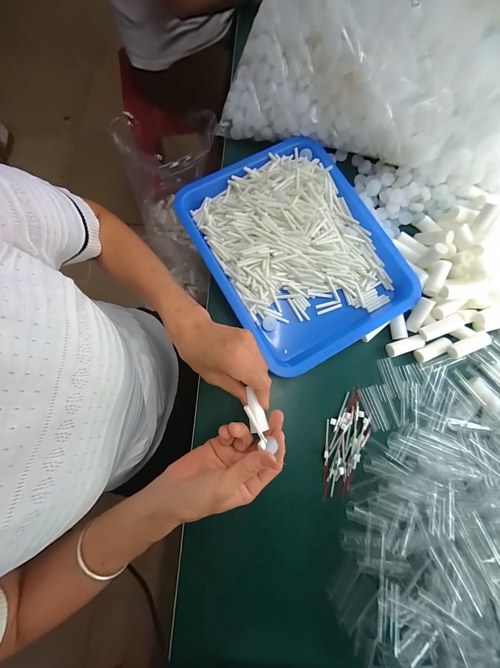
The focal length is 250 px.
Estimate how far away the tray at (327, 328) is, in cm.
38.2
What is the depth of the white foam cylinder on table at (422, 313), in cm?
36.3
